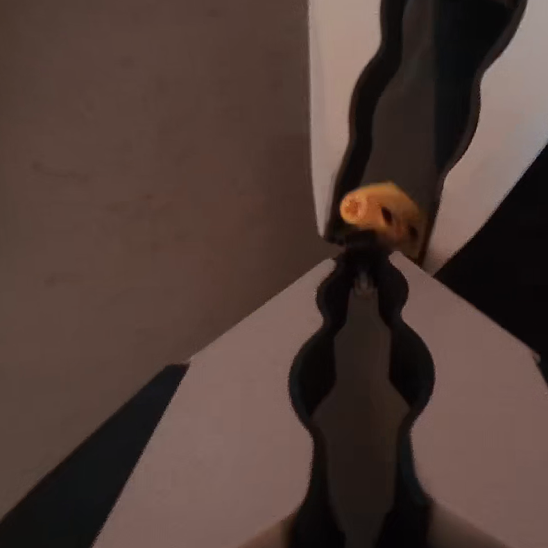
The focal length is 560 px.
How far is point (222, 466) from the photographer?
0.08 m

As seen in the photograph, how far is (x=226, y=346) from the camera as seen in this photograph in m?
0.10

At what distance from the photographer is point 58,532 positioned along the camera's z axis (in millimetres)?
72

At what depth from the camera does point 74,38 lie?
0.714ft
